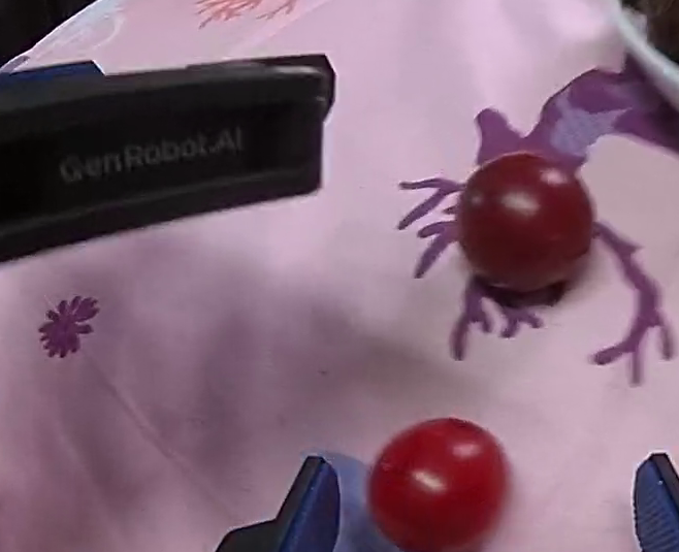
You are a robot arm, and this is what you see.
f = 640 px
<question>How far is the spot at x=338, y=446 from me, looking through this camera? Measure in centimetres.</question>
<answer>The camera is 16.3 centimetres from the spot at x=338, y=446.</answer>
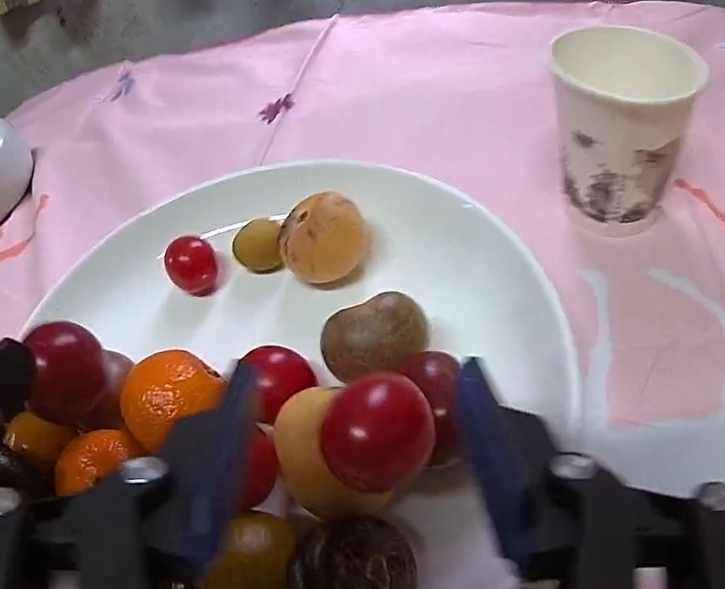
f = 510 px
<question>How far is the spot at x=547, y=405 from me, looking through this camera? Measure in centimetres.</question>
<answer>The camera is 16.1 centimetres from the spot at x=547, y=405.</answer>
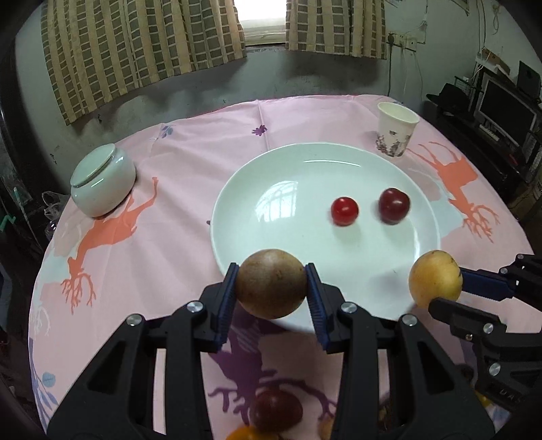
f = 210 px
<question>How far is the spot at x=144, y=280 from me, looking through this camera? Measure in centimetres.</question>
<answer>The camera is 20.2 centimetres from the spot at x=144, y=280.</answer>
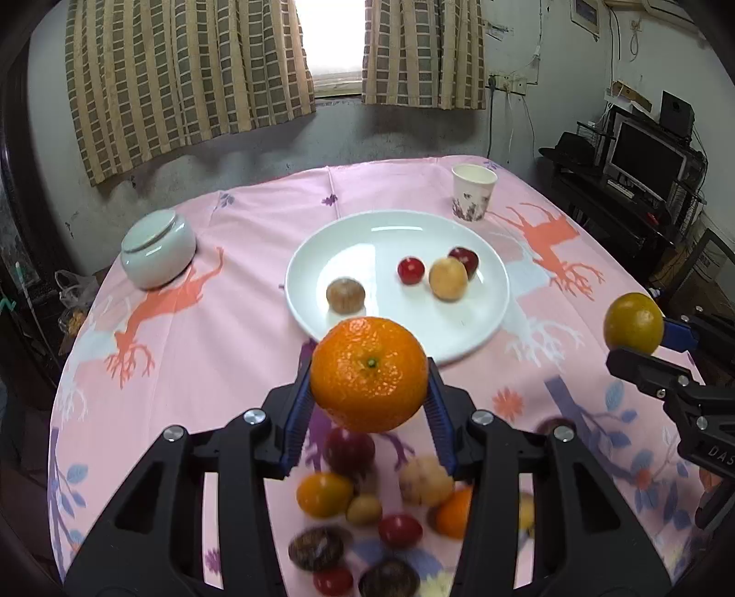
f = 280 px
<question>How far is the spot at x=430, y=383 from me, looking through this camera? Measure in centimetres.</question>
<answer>The camera is 10.1 centimetres from the spot at x=430, y=383.</answer>
